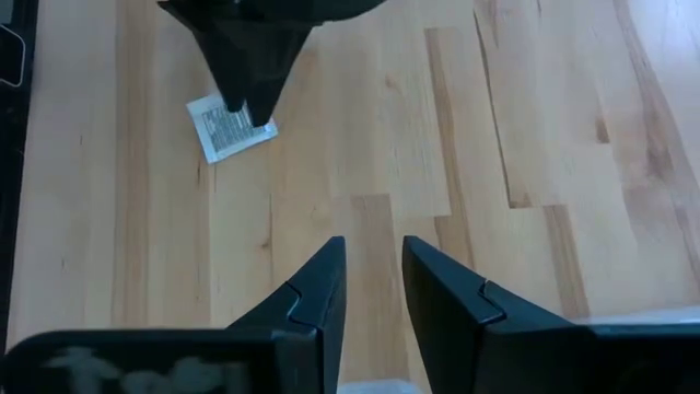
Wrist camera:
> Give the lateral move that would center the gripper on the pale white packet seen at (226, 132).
left 4.1 in
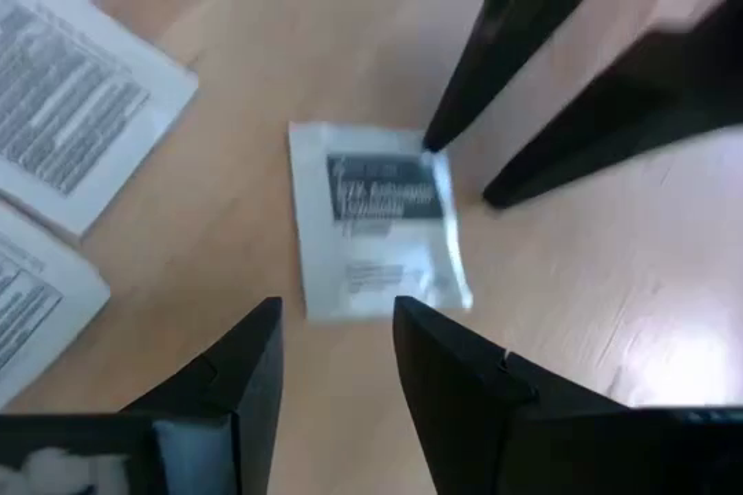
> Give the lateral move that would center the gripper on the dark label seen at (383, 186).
right 0.5 in
